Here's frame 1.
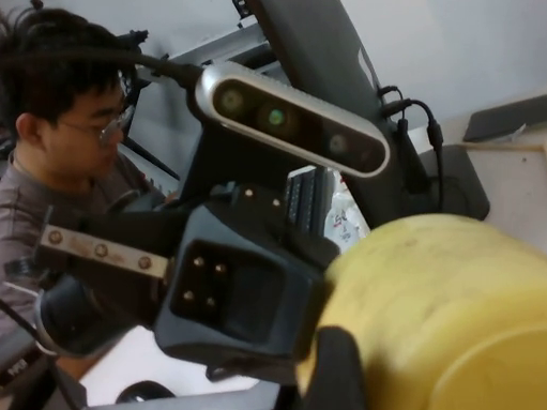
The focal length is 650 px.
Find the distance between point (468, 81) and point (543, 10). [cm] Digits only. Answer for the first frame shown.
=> 19.5
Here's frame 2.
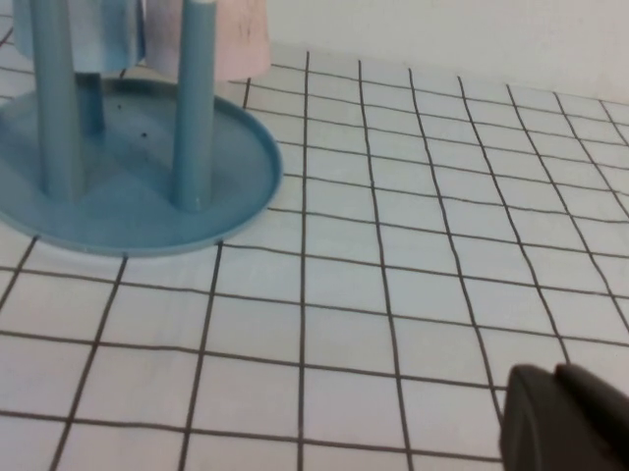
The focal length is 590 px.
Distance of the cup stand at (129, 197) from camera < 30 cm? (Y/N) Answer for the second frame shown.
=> N.
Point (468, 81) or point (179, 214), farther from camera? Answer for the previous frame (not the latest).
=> point (468, 81)
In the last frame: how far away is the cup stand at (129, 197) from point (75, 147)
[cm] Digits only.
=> 4.4
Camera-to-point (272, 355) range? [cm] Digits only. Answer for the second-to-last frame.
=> 16.5
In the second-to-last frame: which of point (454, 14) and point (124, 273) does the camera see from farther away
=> point (454, 14)
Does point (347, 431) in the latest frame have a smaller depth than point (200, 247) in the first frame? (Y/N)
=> N.
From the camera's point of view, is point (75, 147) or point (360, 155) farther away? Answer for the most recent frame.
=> point (360, 155)
